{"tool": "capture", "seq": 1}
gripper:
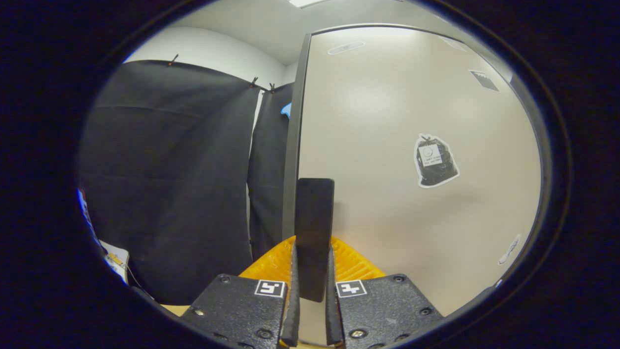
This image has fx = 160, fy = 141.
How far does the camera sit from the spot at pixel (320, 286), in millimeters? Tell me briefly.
103 millimetres.
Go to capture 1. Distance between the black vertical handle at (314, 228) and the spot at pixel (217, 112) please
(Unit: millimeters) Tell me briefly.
Approximately 735 millimetres.
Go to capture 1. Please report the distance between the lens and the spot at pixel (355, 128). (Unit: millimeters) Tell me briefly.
Looks like 143 millimetres.
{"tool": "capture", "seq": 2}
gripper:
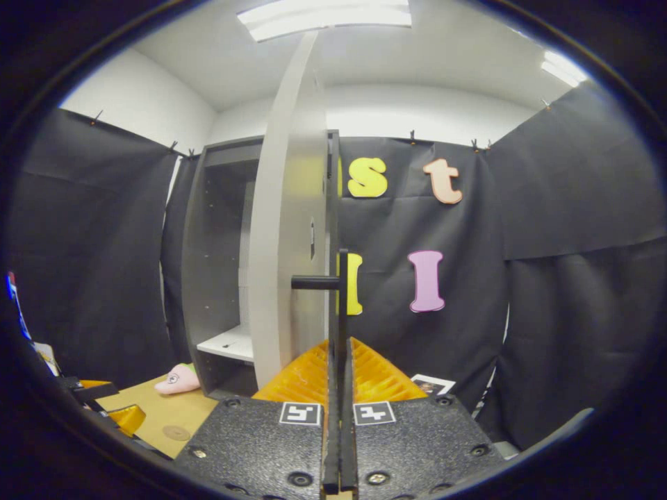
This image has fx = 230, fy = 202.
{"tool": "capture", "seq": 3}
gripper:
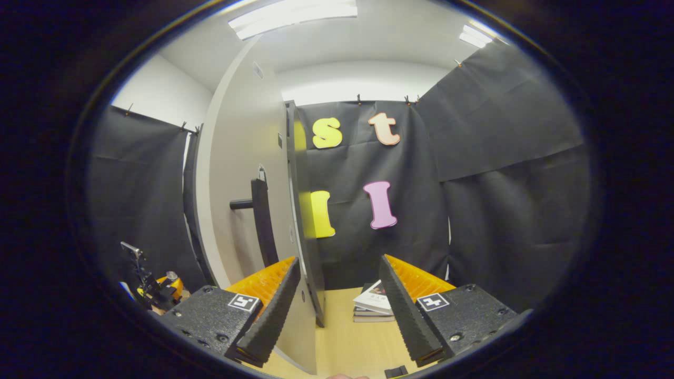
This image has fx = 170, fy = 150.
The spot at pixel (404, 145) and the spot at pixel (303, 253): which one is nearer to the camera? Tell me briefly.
Going with the spot at pixel (303, 253).
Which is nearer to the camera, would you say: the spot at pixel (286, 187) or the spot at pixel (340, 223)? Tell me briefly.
The spot at pixel (286, 187) is nearer the lens.
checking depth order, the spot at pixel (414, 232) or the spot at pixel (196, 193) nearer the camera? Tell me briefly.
It's the spot at pixel (196, 193).
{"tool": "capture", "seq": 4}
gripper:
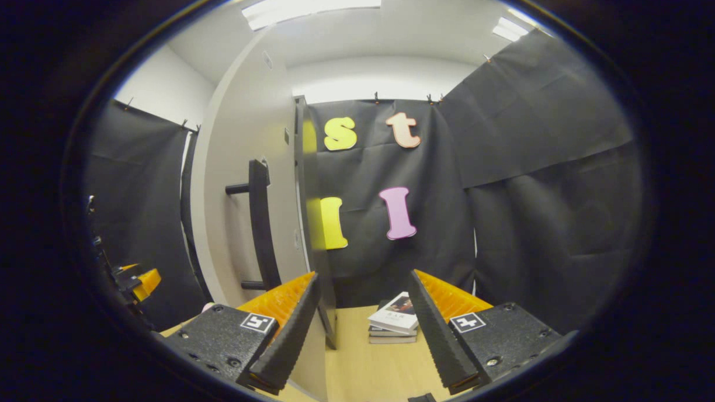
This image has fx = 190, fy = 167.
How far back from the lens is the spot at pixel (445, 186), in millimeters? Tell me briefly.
I'd say 872 millimetres.
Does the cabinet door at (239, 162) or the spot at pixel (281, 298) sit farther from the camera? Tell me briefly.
The cabinet door at (239, 162) sits farther back.
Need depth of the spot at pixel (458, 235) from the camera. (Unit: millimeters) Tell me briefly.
Estimated at 828 millimetres.
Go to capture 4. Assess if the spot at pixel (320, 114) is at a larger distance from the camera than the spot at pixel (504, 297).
Yes.
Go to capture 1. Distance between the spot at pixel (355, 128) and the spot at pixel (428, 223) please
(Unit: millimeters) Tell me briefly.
Straight line: 120 millimetres.
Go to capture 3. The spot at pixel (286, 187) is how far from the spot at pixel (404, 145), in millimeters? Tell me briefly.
Roughly 776 millimetres in a straight line.
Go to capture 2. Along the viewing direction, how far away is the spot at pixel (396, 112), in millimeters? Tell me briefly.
Depth: 1021 millimetres.
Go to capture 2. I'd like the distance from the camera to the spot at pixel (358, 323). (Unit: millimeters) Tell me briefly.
It's roughly 864 millimetres from the lens.
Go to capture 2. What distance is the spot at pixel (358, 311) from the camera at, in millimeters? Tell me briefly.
The camera is 874 millimetres from the spot at pixel (358, 311).
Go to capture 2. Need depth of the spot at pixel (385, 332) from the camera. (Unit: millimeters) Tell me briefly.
Close to 840 millimetres.
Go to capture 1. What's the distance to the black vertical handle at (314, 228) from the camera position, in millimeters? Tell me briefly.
112 millimetres or so.
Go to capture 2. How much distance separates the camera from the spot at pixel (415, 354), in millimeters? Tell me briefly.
It's roughly 801 millimetres from the lens.
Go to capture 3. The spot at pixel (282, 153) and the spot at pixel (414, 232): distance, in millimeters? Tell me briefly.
Around 808 millimetres, point to point.
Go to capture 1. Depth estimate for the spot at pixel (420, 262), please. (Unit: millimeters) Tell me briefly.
93 millimetres from the camera.
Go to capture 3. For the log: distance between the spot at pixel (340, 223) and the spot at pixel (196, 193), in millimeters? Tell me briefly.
They're about 840 millimetres apart.
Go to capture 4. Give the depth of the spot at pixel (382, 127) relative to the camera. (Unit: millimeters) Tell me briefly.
991 millimetres from the camera.
